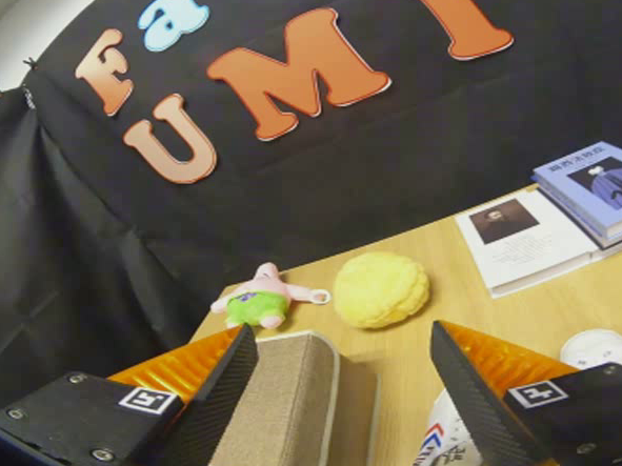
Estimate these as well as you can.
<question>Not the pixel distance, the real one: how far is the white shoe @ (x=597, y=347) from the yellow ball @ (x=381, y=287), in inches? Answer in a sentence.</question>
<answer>The actual distance between the white shoe @ (x=597, y=347) and the yellow ball @ (x=381, y=287) is close to 12.3 inches.</answer>
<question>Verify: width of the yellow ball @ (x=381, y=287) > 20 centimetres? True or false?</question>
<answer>False.</answer>
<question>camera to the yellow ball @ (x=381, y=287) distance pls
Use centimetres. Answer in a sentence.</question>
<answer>The z-distance from the camera to the yellow ball @ (x=381, y=287) is 48.6 centimetres.</answer>
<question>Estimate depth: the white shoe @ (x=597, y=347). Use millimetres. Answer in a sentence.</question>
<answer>The range from the camera to the white shoe @ (x=597, y=347) is 267 millimetres.</answer>
